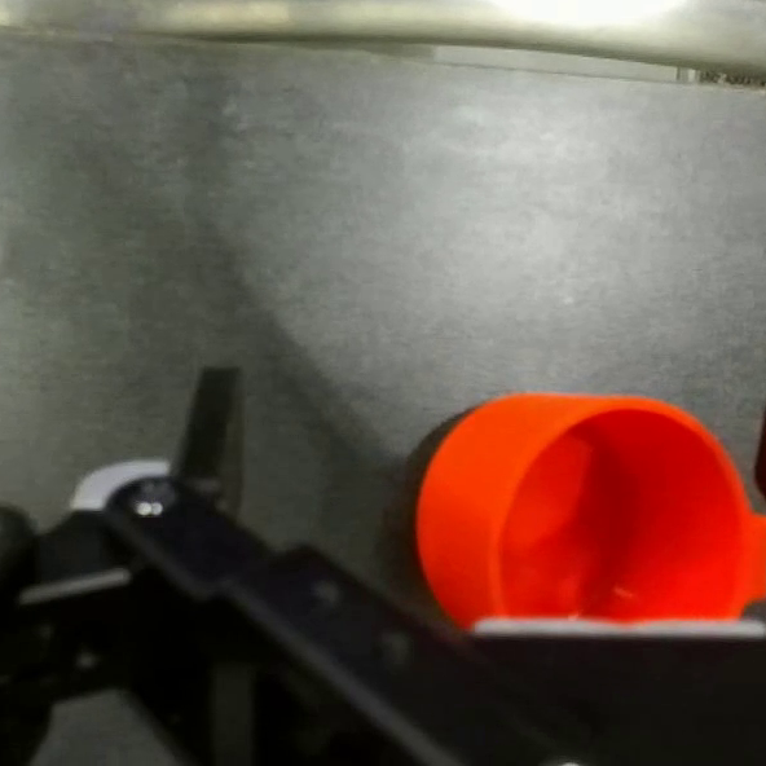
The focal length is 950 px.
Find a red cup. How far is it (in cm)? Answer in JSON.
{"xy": [585, 522], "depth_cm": 19.8}
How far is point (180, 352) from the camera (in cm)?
20.1
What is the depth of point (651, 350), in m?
0.205
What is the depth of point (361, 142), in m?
0.206
